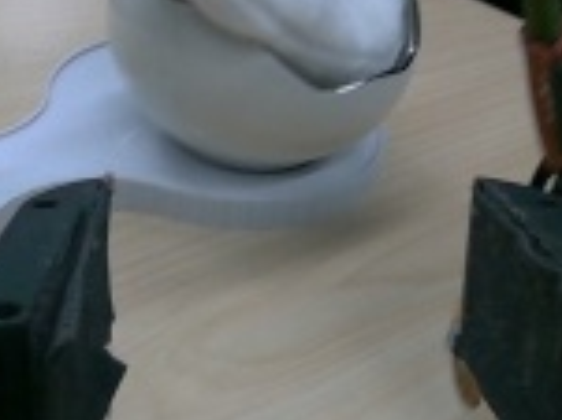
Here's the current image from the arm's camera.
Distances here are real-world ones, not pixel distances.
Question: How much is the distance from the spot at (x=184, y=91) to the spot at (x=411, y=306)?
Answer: 12.2 cm

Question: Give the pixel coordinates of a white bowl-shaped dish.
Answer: (x=221, y=87)

